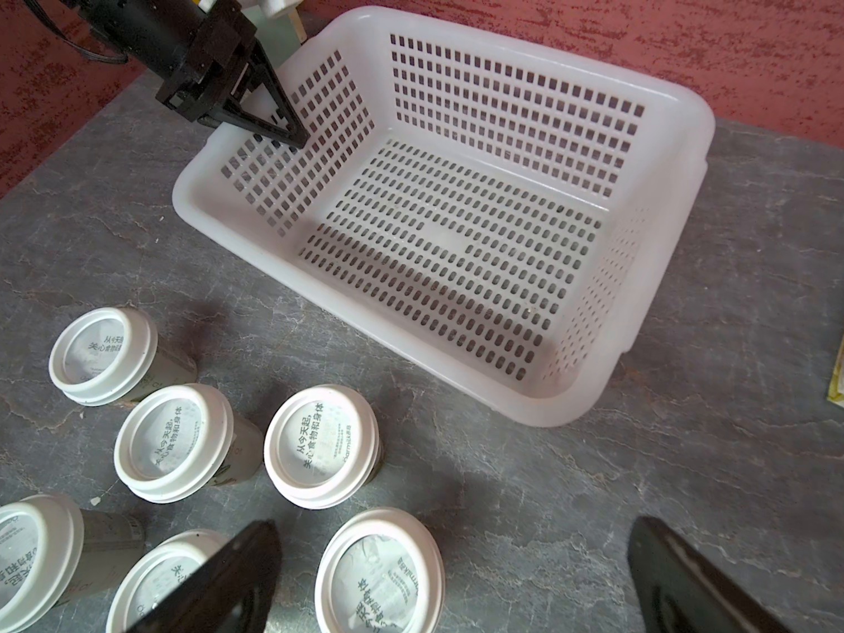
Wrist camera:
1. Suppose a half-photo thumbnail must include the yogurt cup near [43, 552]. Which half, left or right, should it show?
left
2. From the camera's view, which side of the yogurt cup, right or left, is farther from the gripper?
left
